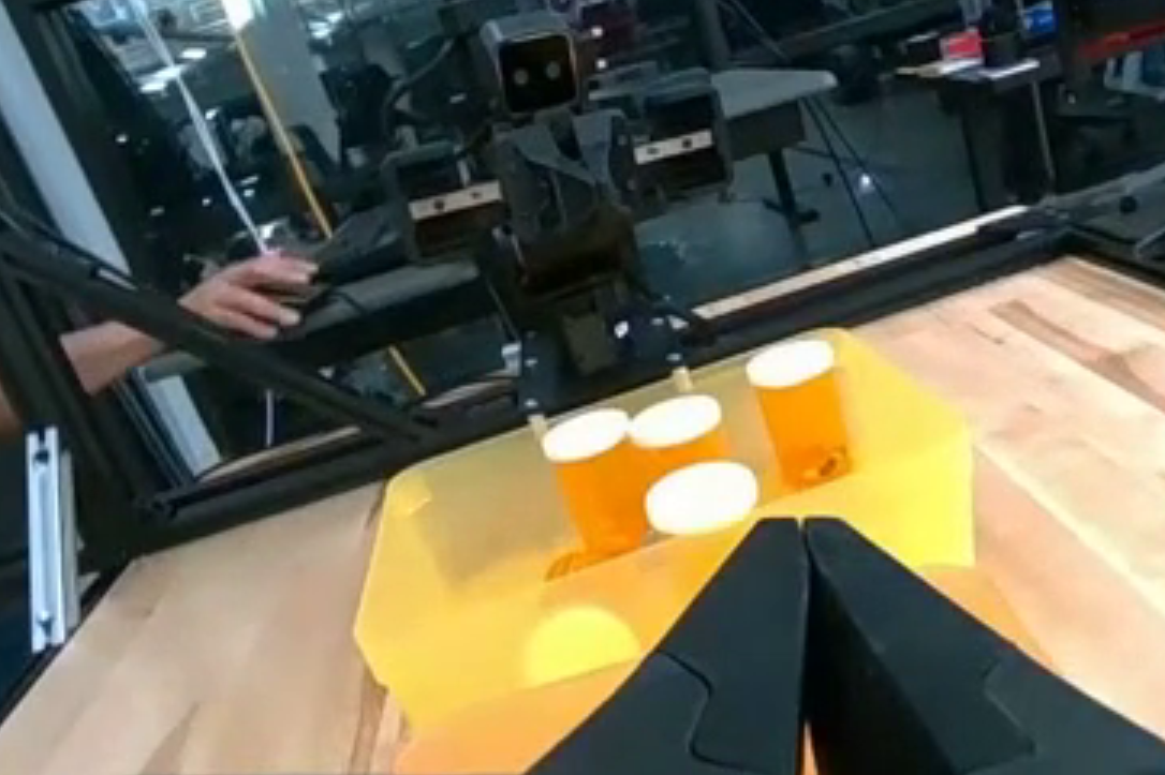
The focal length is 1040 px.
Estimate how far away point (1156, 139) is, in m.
3.535
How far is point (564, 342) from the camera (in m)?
0.745
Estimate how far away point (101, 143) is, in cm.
327.8
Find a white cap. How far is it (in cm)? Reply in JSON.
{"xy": [703, 496], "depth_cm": 40.7}
